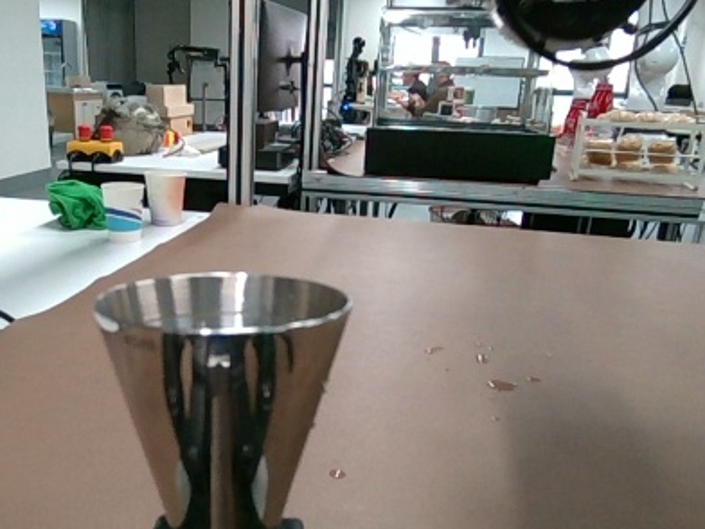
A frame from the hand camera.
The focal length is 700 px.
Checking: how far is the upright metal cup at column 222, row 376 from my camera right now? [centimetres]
Relative to the camera, the upright metal cup at column 222, row 376 sits at a depth of 10.7cm.

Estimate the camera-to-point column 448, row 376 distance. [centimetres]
In camera coordinates, point column 448, row 376 has a depth of 61.1cm.

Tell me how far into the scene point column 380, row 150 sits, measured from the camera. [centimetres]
The distance between the lens and point column 380, row 150 is 190.2cm.

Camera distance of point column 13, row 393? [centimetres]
The estimated depth of point column 13, row 393 from the camera is 51.2cm.

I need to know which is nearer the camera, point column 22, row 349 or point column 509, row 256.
Of point column 22, row 349 and point column 509, row 256, the lower depth value goes to point column 22, row 349.

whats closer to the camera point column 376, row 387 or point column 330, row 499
Comparing point column 376, row 387 and point column 330, row 499, the smaller distance from the camera belongs to point column 330, row 499.

